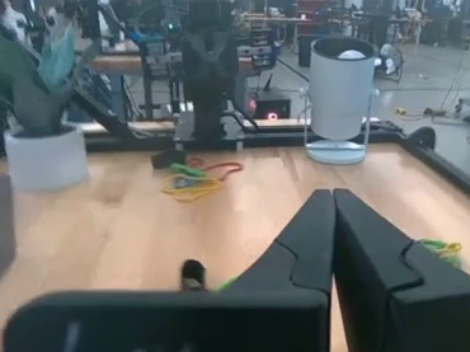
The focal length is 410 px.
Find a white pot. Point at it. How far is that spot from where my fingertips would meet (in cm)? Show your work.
Where the fingertips would meet: pixel (328, 219), depth ≈ 10.9 cm
White pot: pixel (46, 158), depth ≈ 55.2 cm
Ahead = object depth - fingertip depth = 55.2 - 10.9 = 44.3 cm
Right of the fingertips ≈ -33.6 cm
Down from the fingertips ≈ -0.6 cm
Straight-line distance = √(ahead² + right² + down²) = √(44.3² + (-33.6)² + (-0.6)²) = 55.6 cm
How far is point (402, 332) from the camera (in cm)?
6.0
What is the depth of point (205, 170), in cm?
65.1
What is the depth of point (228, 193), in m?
0.576
